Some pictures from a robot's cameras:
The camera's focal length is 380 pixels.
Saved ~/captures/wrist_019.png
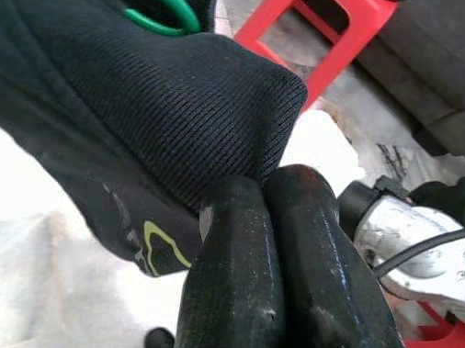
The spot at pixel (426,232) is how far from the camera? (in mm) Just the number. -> 246
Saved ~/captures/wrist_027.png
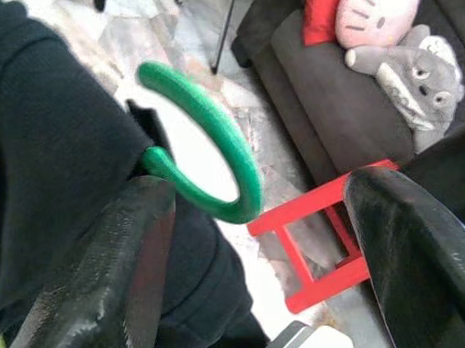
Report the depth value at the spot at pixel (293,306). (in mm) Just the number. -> 1112
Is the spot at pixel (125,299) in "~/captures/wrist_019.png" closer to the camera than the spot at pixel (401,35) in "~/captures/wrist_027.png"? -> Yes
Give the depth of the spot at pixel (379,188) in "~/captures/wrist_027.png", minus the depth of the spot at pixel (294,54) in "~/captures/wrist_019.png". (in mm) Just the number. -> -1141
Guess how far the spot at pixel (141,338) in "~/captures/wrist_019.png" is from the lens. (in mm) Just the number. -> 755
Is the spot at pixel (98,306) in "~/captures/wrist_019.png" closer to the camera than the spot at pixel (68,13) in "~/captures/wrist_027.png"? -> Yes
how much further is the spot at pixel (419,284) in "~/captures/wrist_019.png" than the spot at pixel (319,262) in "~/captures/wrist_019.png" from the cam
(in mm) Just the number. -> 194
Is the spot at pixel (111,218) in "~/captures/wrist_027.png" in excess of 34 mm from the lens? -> Yes
